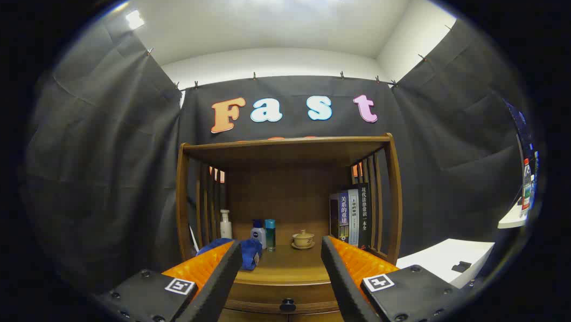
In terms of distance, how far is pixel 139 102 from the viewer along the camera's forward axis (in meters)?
0.894

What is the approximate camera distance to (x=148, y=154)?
981mm

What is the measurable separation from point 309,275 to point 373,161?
477 mm

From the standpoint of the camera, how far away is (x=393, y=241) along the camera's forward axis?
359 mm

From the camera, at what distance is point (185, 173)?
0.454 m

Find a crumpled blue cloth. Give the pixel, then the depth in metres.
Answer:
(246, 252), 0.457 metres

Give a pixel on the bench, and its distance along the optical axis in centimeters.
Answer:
[281, 268], 44.1 centimeters

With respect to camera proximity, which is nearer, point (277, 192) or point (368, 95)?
point (277, 192)

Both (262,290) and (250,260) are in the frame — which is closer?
(262,290)

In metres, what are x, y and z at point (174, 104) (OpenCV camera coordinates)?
(-1.140, -0.696, 1.489)

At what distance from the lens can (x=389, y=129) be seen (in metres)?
1.551

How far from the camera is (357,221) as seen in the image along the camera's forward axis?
1.697ft

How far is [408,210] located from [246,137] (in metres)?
1.641

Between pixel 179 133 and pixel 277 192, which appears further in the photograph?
pixel 179 133

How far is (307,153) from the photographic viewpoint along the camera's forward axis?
54.5 centimetres

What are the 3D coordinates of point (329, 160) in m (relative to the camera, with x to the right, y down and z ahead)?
(0.166, -0.003, 0.647)

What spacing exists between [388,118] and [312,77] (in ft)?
3.228

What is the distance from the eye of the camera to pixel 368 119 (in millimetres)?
1596

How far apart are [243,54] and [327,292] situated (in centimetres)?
287.9

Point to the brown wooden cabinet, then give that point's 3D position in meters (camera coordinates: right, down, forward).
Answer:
[287, 292], at (0.008, 0.369, 0.319)

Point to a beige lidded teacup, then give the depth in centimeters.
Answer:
(303, 239), 62.2 centimeters
